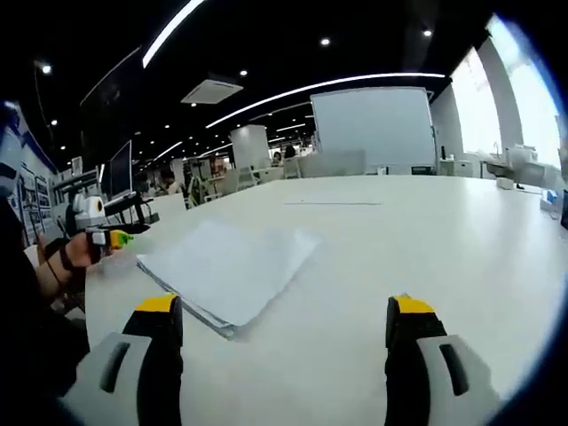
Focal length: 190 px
what depth is the thin strip seen at (335,203) at
Use a full sentence.
Answer:
Looking through the camera, the thin strip seen at (335,203) is about 48.6 cm away.
What's the length of the vector from the surface at (277,174) to the table seen at (426,248)? Use a full sentence.
Answer:
Going straight from the surface at (277,174) to the table seen at (426,248) covers 364.8 cm.
So how far away from us is the table seen at (426,248) in this picture? Tell me briefly.
Answer:
The depth of the table seen at (426,248) is 20.0 cm.
checking depth order, the surface at (302,351) or the surface at (340,370) nearer the camera? Use a full sentence.
Answer:
Measured from the camera, the closer of the surface at (302,351) and the surface at (340,370) is the surface at (340,370).
Is the surface at (322,188) out past 200 cm from the camera? (Y/N)
Answer:
N
